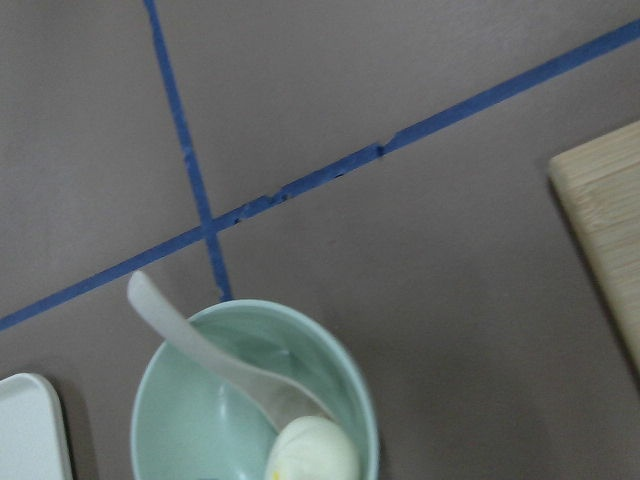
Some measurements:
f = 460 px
> Estimate how far from the lens the off-white spoon @ (185, 332) is.
0.242 metres
> When you look at this picture and think about how far things are from the camera, which would you say is nearer, the spot at (352, 137) or the spot at (227, 309)?
The spot at (227, 309)
> Where along the depth axis is the white bun @ (313, 451), counting from the camera?
0.240 metres
> How far does the white bun @ (313, 451) sit from the spot at (207, 174)?
0.194 metres
> The spot at (525, 172) — depth?
0.250 metres
> Which has more distance from the camera: the spot at (16, 340) or the spot at (273, 239)?
The spot at (16, 340)
> Need the farther of the spot at (207, 174) and the spot at (88, 64) from the camera.
The spot at (88, 64)
> What's the 3D distance the spot at (273, 239) to the off-white spoon @ (185, 332)?
0.086 metres
